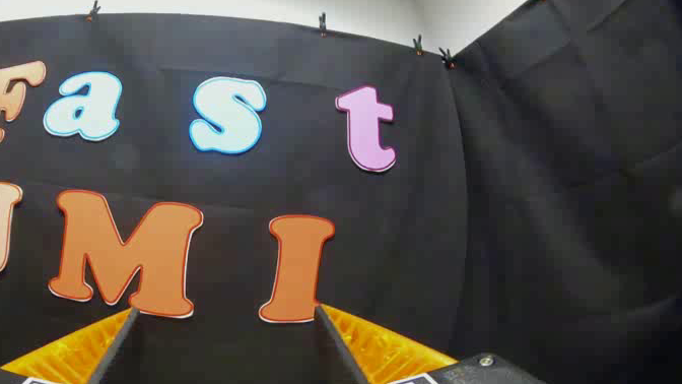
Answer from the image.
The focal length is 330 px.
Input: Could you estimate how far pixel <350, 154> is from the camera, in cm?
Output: Approximately 88.4 cm.
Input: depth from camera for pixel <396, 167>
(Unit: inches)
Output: About 36.9 in.
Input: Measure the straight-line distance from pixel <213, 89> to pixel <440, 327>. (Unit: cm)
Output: Straight line: 98.7 cm.
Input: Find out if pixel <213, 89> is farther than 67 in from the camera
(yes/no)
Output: no
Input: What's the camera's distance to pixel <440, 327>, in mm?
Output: Close to 874 mm.
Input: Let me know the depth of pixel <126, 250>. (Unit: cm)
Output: About 60.7 cm.
